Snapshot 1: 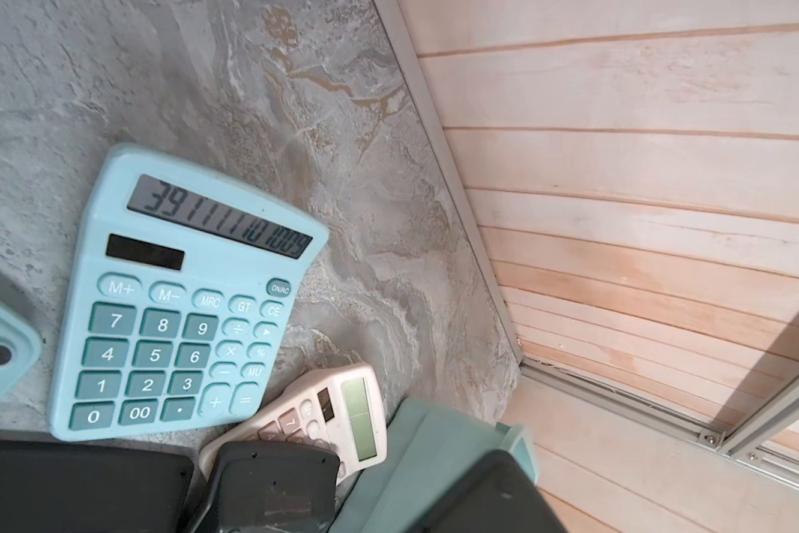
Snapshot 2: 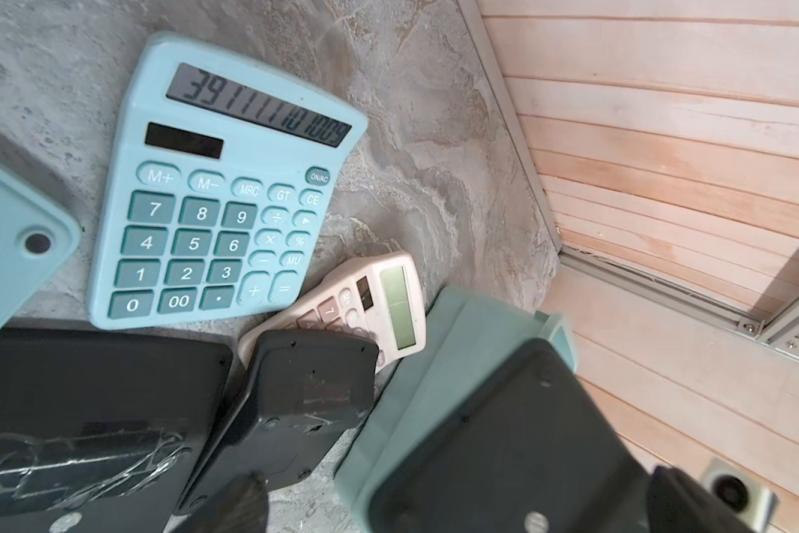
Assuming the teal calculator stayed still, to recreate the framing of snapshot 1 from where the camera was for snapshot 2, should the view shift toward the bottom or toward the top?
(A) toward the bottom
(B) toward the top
(B)

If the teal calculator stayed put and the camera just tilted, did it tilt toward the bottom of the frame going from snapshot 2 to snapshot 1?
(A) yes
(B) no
(B)

